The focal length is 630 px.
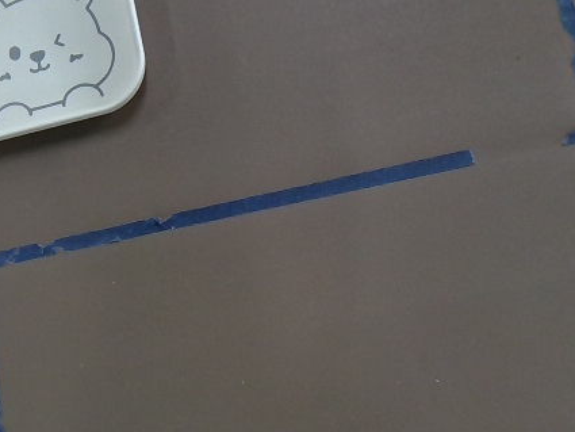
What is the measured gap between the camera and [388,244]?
384mm

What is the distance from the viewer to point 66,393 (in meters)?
0.387

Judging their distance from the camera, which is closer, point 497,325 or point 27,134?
point 497,325

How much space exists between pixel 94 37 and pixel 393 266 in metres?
0.242

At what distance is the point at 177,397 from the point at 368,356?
0.393 feet

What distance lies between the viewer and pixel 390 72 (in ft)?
1.290

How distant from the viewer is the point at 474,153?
0.386 metres

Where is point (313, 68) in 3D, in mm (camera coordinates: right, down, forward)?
(16, -92, 396)

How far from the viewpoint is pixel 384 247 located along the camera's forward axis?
1.260ft

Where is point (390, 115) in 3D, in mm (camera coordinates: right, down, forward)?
(62, -61, 391)

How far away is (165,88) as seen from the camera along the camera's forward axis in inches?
15.79

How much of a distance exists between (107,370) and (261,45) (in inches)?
8.99

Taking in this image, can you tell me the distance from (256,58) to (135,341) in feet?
0.640

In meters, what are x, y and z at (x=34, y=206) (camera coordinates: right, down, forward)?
(-0.166, -0.006, 0.400)

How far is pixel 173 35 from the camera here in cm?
40.4

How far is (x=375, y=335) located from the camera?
38.0 cm

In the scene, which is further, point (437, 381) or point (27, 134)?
point (27, 134)

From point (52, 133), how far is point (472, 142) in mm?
267

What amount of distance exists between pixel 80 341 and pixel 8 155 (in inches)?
5.25

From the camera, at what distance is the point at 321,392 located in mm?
379
